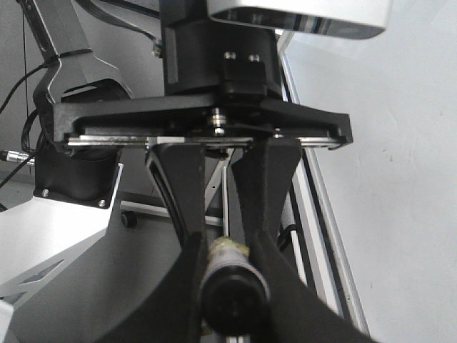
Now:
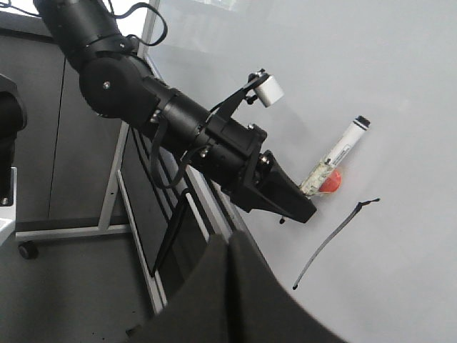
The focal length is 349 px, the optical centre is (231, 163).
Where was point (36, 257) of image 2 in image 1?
[134, 227]
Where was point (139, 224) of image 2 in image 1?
[232, 233]
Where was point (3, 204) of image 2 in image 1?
[100, 206]
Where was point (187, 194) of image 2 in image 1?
[292, 231]
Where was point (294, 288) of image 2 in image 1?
out of view
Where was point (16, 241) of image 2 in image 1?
[120, 209]
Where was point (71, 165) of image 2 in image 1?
hidden
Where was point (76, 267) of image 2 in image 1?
[165, 248]
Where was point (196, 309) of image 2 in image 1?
on the gripper
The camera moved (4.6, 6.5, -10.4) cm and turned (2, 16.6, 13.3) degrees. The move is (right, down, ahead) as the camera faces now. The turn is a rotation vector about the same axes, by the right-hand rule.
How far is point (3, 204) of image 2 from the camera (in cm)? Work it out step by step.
In image 1: (100, 206)
Lens distortion: small
Corrected for the turn = (100, 206) rotated by (-2, -16.6, -13.3) degrees = (-15, 274)
Shift in y = 274 - 204 = 70 px
Pixels from centre = 274 - 163 = 111 px
Depth = (focal length * move down - pixels from centre * move ahead) / shift = (349 * 6.5 - 111 * (-10.4)) / 70 = (2268.5 - (-1154.4)) / 70 = 3422.9 / 70 = 48.9 cm
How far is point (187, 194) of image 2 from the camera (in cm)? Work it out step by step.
In image 1: (292, 231)
Lens distortion: small
Corrected for the turn = (292, 231) rotated by (-2, -16.6, -13.3) degrees = (206, 239)
Shift in y = 239 - 194 = 45 px
Pixels from centre = 239 - 163 = 76 px
Depth = (focal length * move down - pixels from centre * move ahead) / shift = (349 * 6.5 - 76 * (-10.4)) / 45 = (2268.5 - (-790.4)) / 45 = 3058.9 / 45 = 68.0 cm
